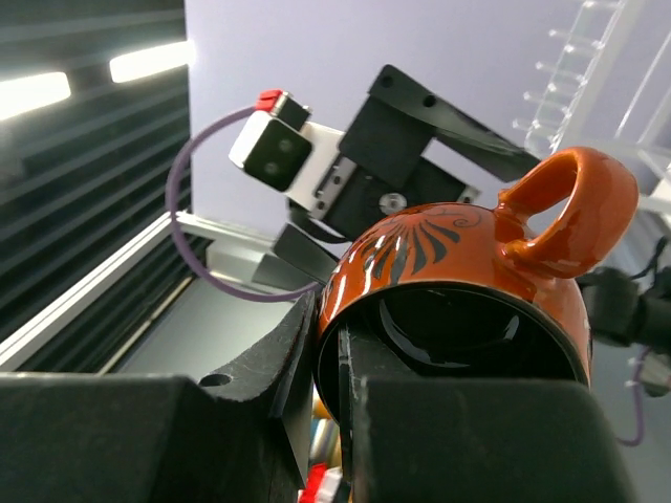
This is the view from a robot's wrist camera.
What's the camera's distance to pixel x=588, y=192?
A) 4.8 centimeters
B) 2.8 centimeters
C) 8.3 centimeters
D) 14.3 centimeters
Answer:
C)
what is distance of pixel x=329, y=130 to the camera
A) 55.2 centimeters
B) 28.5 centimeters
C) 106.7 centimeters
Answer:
B)
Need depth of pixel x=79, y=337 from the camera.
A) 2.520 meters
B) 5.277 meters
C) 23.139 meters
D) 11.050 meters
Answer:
A)
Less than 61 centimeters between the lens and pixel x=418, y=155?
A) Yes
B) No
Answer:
A)
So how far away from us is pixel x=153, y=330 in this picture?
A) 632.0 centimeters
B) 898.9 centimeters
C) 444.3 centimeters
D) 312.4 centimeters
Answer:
D)
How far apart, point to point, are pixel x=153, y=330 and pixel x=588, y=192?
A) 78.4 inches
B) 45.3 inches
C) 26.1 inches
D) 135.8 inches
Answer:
D)
